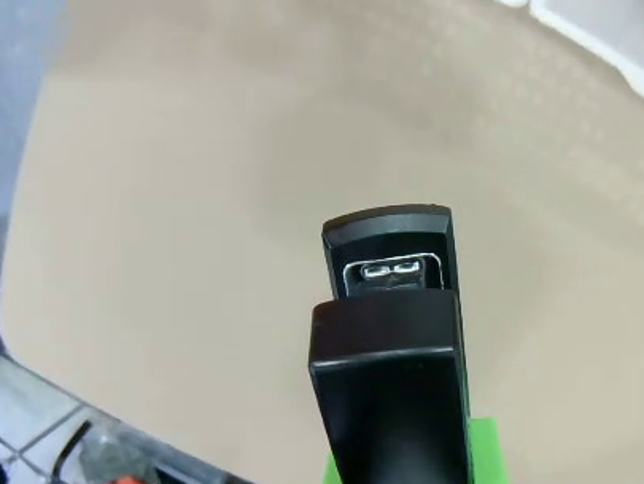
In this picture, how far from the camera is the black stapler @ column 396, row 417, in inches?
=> ~4 in
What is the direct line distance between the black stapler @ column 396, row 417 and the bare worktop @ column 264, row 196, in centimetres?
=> ~31 cm
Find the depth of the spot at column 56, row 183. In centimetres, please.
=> ~42 cm
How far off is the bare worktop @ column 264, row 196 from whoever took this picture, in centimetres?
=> ~40 cm
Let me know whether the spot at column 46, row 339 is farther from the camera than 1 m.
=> no
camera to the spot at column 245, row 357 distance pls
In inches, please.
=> ~17 in
